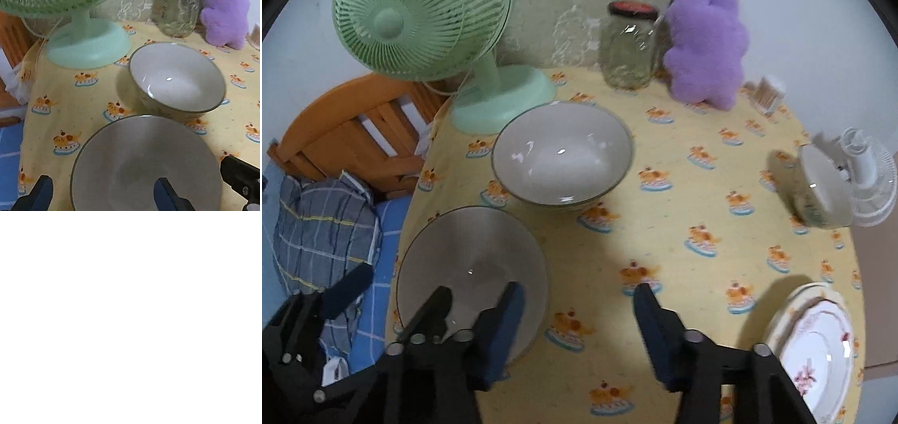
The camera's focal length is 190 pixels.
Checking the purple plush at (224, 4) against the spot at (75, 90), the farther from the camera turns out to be the purple plush at (224, 4).
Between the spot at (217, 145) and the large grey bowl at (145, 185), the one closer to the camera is the large grey bowl at (145, 185).
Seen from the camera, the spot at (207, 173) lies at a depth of 15 cm.
